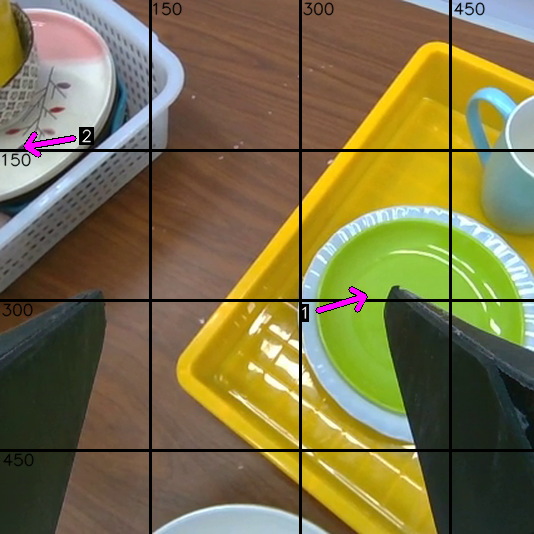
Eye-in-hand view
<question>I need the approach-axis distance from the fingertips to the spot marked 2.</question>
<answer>0.229 metres</answer>
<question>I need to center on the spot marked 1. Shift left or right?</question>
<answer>Right</answer>
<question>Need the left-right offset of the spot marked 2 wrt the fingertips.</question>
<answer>0.178 metres left</answer>
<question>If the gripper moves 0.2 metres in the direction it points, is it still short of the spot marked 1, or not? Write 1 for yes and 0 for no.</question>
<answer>0</answer>
